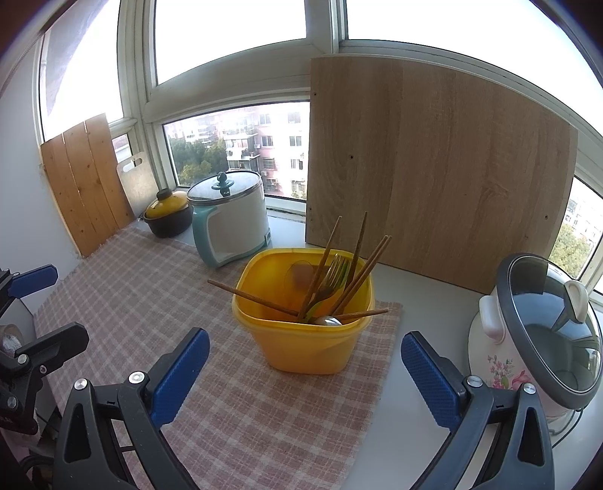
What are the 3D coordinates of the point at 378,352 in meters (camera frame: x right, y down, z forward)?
(0.113, 0.136, 0.315)

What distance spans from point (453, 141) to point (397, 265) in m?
0.275

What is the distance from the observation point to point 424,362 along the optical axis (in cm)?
8.4

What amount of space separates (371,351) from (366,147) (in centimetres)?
34.6

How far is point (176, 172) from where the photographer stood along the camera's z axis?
801 millimetres

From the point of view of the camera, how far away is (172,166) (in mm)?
776

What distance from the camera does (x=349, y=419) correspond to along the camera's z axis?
24.5 cm

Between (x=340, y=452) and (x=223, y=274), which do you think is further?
(x=223, y=274)

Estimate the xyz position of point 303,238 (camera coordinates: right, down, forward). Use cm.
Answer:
(-0.1, -5.6, 55.4)

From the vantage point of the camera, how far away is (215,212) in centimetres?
40.4

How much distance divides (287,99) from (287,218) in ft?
1.048

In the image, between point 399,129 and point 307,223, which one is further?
point 307,223

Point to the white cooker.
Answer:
(528, 351)

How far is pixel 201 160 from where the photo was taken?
2.327 ft

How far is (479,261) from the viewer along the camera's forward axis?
0.363 m

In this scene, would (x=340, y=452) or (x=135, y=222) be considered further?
(x=135, y=222)

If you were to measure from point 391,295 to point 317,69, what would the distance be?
455 mm

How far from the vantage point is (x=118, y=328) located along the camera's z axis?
35.0 cm
